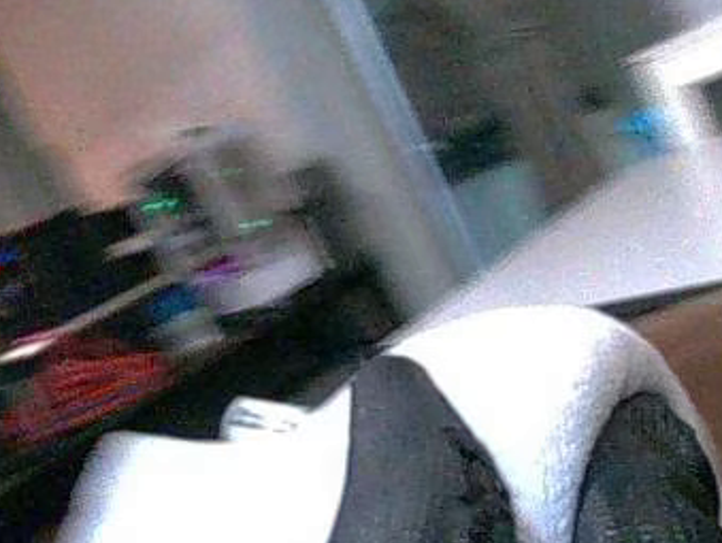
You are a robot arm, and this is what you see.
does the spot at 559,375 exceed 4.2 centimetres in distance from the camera yep
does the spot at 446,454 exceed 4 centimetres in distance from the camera yep
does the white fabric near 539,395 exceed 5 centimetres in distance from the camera yep
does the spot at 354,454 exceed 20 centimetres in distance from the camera nope
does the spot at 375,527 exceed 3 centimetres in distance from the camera yep
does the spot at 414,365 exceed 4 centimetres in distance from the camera yep
